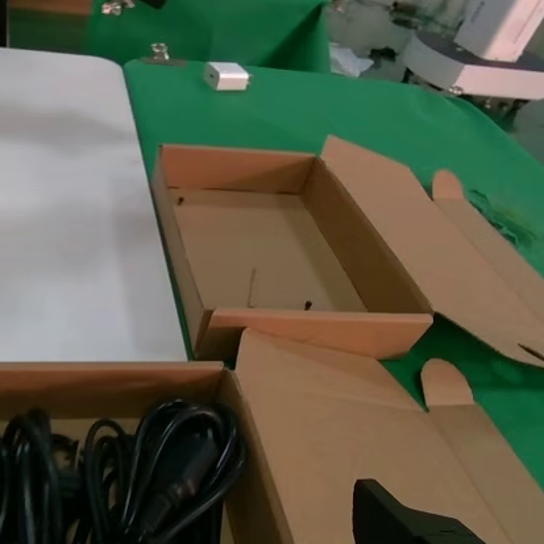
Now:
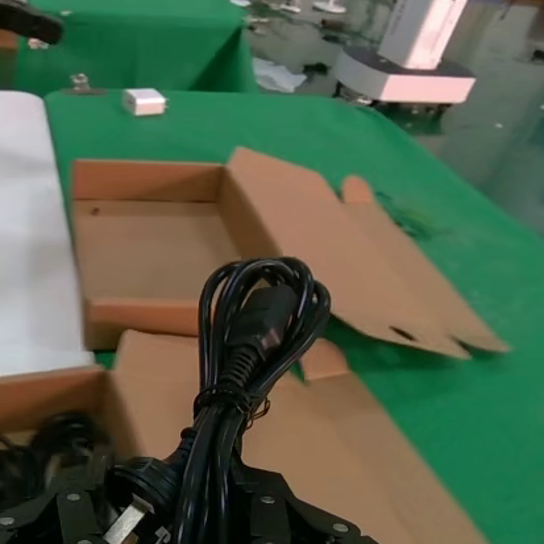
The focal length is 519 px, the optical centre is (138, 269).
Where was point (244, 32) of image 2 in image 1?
[324, 9]
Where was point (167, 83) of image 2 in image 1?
[242, 58]
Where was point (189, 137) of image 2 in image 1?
[272, 117]
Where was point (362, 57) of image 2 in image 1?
[437, 44]
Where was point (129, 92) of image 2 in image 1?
[212, 66]
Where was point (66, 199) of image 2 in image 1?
[149, 176]
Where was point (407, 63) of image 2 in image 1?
[486, 54]
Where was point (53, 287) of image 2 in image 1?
[140, 263]
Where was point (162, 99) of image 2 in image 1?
[245, 75]
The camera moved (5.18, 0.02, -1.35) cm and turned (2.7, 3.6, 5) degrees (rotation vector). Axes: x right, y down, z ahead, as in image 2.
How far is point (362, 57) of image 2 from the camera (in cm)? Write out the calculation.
Match in image 1: (437, 44)
Lens distortion: small
With the camera's turn undone = (437, 44) rotated by (-2.7, -3.6, -5) degrees = (371, 57)
Disparity in x = 371 - 362 = 9 px, too small to triangulate
Estimated depth ≈ 306.0 cm
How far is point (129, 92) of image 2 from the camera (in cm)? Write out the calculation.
Match in image 1: (212, 66)
Lens distortion: small
With the camera's turn undone = (212, 66) rotated by (-2.7, -3.6, -5) degrees = (162, 91)
Disparity in x = 162 - 129 = 33 px
Pixels from centre = 162 - 138 = 24 px
Depth = (focal length * move right - pixels from centre * move ahead) / disparity = (519 * 5.18 - 24 * (-1.35)) / 33 = (2688.42 - (-32.4)) / 33 = 2720.82 / 33 = 82.4 cm
